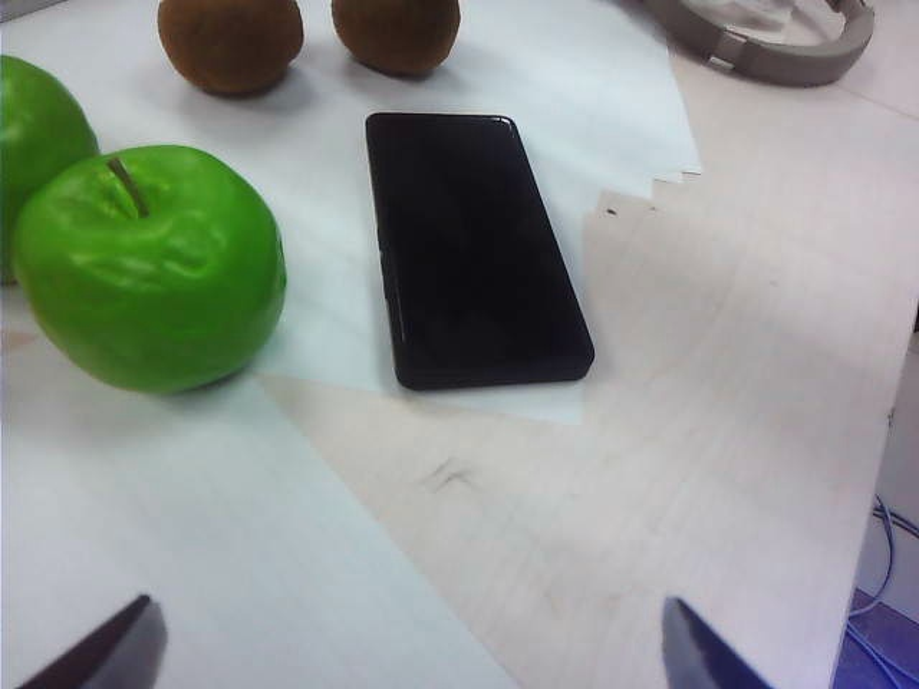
1. If the picture were rotated 90 degrees to the right, would the brown fuzzy kiwi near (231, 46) sit below or above the black phone?
above
2. Which half of the photo should I crop off to keep the brown fuzzy kiwi, left or right?
right
